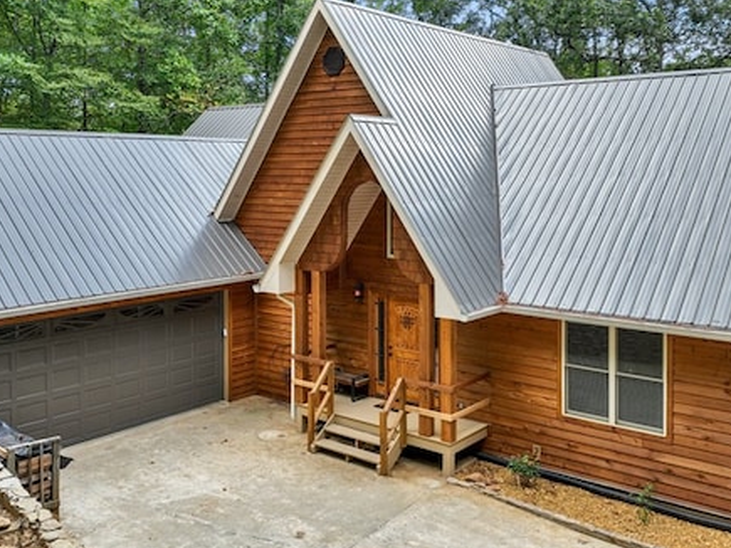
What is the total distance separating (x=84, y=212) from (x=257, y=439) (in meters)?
4.50

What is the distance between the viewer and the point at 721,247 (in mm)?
8921

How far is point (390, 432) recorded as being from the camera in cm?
1008

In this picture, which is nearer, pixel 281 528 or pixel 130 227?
pixel 281 528

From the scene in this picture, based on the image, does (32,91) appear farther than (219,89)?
No

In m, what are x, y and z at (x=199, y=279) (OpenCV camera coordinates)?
(-2.69, 0.10, 12.10)

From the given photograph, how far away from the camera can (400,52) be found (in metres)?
12.5

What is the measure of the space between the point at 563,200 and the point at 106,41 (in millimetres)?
19678

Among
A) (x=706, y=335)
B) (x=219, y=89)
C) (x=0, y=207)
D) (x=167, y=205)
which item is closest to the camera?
(x=706, y=335)

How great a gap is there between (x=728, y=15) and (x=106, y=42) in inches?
861

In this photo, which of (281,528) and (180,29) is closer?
(281,528)

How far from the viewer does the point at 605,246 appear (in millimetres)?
9684

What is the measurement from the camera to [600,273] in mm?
9380

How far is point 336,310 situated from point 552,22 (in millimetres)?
21518

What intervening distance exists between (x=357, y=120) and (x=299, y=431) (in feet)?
15.9

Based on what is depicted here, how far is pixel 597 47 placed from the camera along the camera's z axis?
98.9ft

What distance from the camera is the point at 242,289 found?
13.4m

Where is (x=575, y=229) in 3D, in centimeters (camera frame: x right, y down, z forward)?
(280, -59, 1011)

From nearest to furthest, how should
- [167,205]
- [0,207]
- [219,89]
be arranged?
[0,207] < [167,205] < [219,89]

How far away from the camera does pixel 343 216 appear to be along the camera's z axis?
34.2 ft

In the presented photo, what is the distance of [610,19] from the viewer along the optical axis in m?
28.7

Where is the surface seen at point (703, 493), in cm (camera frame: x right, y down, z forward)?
(390, 253, 874)

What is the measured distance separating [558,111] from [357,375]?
5347 mm
